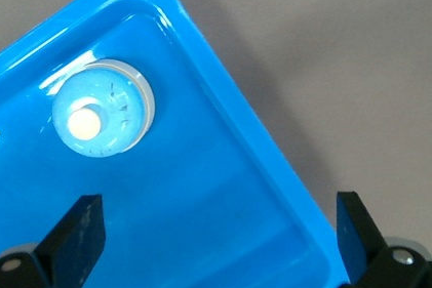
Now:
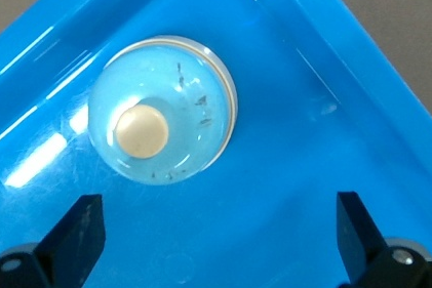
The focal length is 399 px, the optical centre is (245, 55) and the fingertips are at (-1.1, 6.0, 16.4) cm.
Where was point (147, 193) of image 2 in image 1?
[90, 162]
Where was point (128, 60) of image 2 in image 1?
[82, 77]
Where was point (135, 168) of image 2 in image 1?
[80, 146]
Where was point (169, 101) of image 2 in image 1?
[103, 107]
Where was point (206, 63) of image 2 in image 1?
[133, 82]
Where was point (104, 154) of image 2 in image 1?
[61, 135]
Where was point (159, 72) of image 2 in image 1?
[99, 87]
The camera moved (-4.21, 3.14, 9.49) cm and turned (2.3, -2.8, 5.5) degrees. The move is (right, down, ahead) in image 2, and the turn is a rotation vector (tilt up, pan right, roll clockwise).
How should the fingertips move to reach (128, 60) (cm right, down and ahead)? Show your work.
In image 1: (82, 77)
Lens distortion: small
With the camera's turn undone = (82, 77) rotated by (-2.3, 2.8, -5.5) degrees = (107, 107)
Parallax in y = 107 − 60 = 47 px
Pixels from centre = 107 − 55 = 52 px
Depth = (focal length × move down − pixels from centre × move ahead) / parallax = (399 × 3.14 − 52 × 9.49) / 47 = (1252.86 − 493.48) / 47 = 759.38 / 47 = 16.2 cm
Right of the camera = (x − centre x) × depth / focal length = (128 − 245) × 16.2 / 399 = -4.8 cm
Down from the camera = (y − centre y) × depth / focal length = (60 − 55) × 16.2 / 399 = 0.2 cm
From the fingertips = (right, down, depth) − fingertips = (-4.8, 0.2, 16.2) − (-1.1, 6.0, 16.4) = (-3.7, -5.8, -0.2) cm
Between the fingers? no
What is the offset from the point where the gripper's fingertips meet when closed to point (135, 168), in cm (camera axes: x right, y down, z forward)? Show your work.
In image 1: (80, 146)
Lens distortion: small, but the shift is too small to rely on once the turn is undone
Depth by eye ≈ 15.4 cm
Right of the camera = (x − centre x) × depth / focal length = (135 − 245) × 15.4 / 399 = -4.2 cm
Down from the camera = (y − centre y) × depth / focal length = (168 − 55) × 15.4 / 399 = 4.4 cm
From the fingertips = (right, down, depth) − fingertips = (-4.2, 4.4, 15.4) − (-1.1, 6.0, 16.4) = (-3.1, -1.6, -1.0) cm
Between the fingers? maybe
